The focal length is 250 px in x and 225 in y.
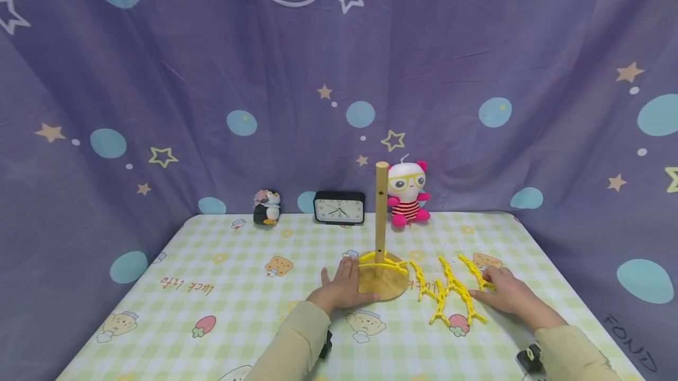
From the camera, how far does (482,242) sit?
666 mm

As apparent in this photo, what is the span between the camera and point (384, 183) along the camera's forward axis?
0.399 meters

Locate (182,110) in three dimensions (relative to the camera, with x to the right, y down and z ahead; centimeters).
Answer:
(-39.8, -21.9, 61.6)

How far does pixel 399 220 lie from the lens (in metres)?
0.696

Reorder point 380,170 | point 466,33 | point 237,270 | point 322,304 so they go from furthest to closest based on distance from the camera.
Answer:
1. point 237,270
2. point 466,33
3. point 322,304
4. point 380,170

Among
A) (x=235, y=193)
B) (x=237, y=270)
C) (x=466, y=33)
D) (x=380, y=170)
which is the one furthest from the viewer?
(x=235, y=193)

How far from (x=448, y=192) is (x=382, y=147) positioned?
0.822ft

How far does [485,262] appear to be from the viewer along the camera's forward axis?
24.22 inches

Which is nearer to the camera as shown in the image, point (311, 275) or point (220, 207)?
point (311, 275)

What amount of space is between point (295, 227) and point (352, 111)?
0.393 meters

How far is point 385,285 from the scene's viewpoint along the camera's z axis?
563 mm

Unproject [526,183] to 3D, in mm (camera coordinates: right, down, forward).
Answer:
(480, -23, 672)

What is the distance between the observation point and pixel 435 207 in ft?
2.540

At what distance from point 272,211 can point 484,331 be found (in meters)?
0.583

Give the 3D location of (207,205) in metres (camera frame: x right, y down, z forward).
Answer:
(-0.433, 0.051, 0.787)

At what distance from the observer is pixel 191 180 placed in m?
0.743

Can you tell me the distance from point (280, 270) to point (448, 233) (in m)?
0.459

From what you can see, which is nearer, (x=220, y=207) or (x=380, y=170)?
(x=380, y=170)

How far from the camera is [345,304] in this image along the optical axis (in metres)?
0.484

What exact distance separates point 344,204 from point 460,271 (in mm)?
342

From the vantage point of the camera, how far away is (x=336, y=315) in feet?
1.700

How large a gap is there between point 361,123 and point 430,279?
44.9cm

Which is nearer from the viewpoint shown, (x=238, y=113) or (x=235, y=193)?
(x=238, y=113)
